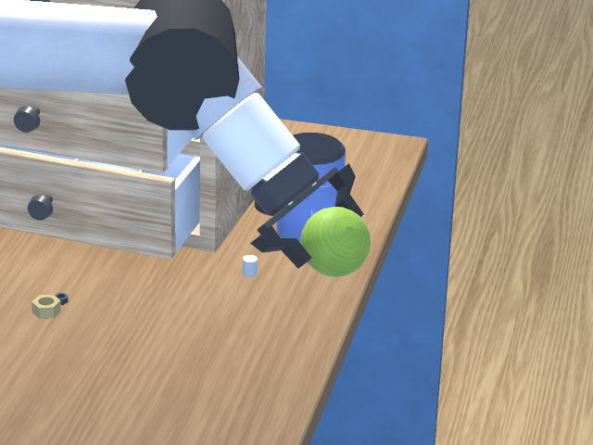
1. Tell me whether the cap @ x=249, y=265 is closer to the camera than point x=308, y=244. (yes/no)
no
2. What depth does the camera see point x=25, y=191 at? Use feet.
6.6 ft
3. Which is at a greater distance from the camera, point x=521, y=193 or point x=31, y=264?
point x=521, y=193
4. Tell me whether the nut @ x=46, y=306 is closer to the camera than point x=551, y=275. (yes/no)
yes
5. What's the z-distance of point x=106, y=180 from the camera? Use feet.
6.5 ft
